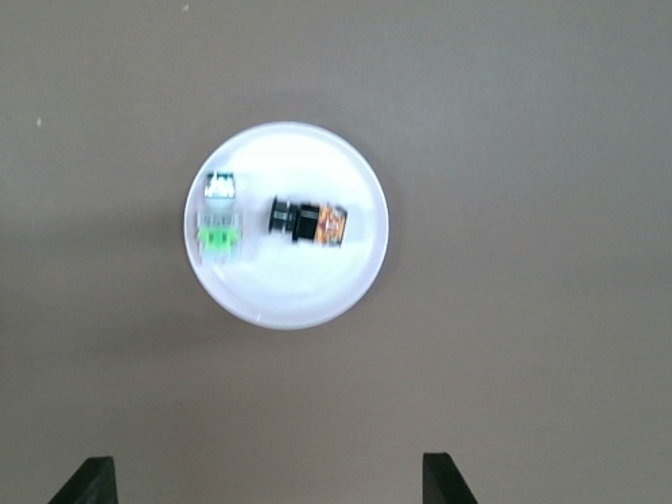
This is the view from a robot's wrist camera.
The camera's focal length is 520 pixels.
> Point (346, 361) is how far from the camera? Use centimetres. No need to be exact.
52 cm
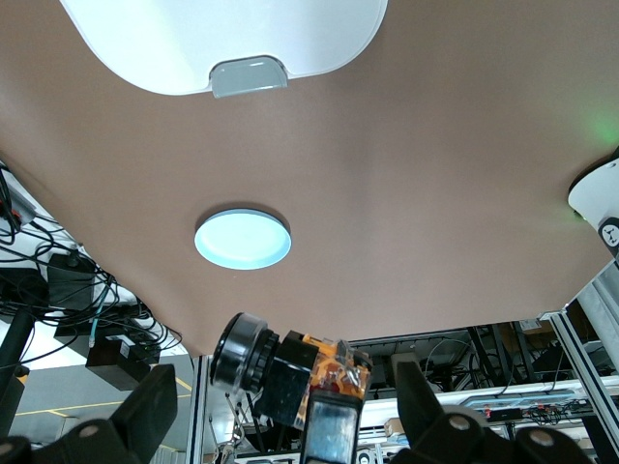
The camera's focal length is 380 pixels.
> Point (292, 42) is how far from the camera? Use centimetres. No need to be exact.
29 cm
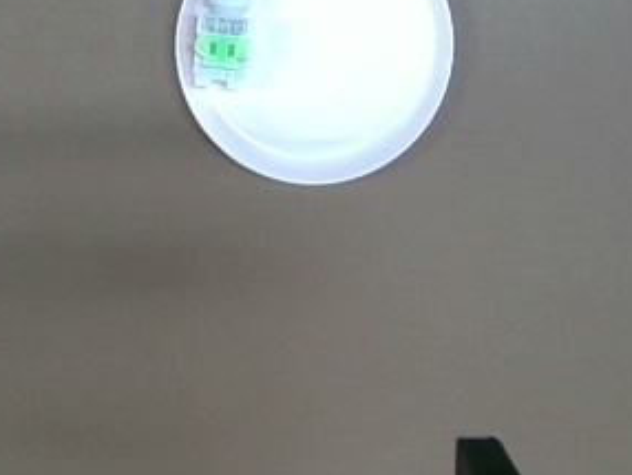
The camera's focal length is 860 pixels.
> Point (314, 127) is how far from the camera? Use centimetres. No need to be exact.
59 cm
